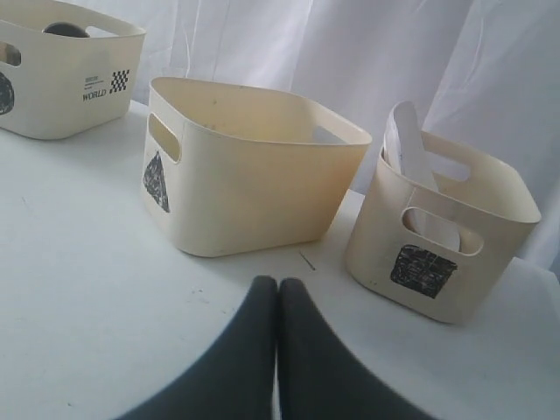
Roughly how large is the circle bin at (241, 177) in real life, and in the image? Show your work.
True span ≈ 24.6 cm
Opposite edges: (144, 161), (347, 187)
Span in pixels = √((347 - 144)² + (187 - 161)²) = 205 px
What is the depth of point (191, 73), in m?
0.865
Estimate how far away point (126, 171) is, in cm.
60.4
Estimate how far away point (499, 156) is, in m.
0.746
